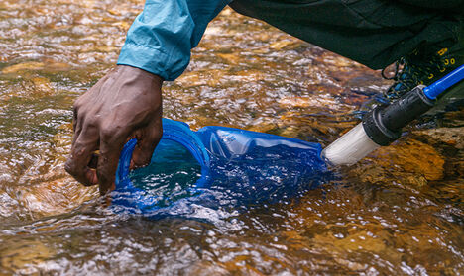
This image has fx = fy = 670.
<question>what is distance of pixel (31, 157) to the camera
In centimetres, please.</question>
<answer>91.7 cm</answer>
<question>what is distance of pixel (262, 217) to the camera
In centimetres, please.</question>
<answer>78.1 cm</answer>
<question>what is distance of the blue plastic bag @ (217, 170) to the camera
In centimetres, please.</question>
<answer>85.8 cm</answer>
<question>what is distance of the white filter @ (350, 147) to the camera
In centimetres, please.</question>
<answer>84.2 cm</answer>
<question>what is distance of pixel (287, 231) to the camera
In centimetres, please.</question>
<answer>75.4 cm</answer>
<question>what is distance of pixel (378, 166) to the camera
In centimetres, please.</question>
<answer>90.8 cm</answer>
